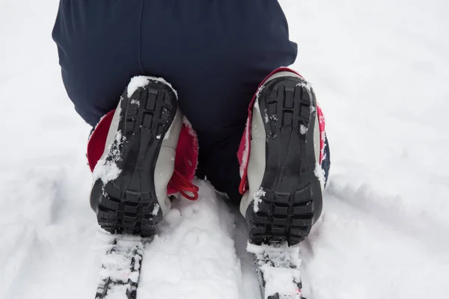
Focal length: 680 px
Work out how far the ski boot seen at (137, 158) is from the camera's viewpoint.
Around 107.7 cm.
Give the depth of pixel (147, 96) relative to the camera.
108.5 cm.
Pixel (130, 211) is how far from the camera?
The camera is 108.5 cm from pixel (130, 211).
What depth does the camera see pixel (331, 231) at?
Roughly 117.8 cm from the viewpoint.
